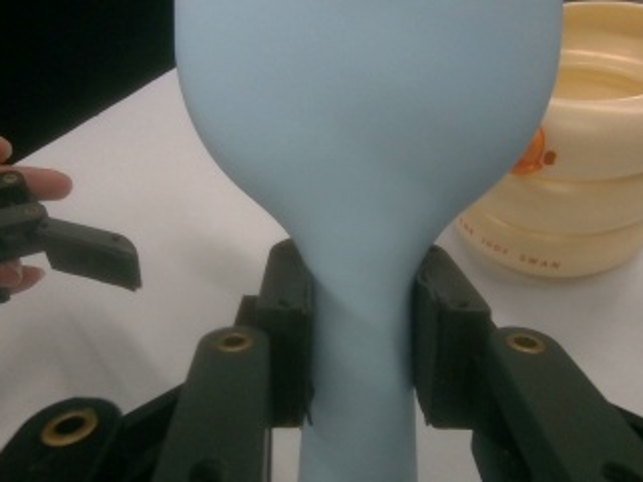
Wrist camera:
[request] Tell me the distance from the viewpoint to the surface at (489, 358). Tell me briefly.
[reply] Around 69 mm.
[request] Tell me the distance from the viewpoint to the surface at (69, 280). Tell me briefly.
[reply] Around 288 mm.
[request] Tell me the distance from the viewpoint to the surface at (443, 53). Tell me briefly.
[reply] Around 71 mm.
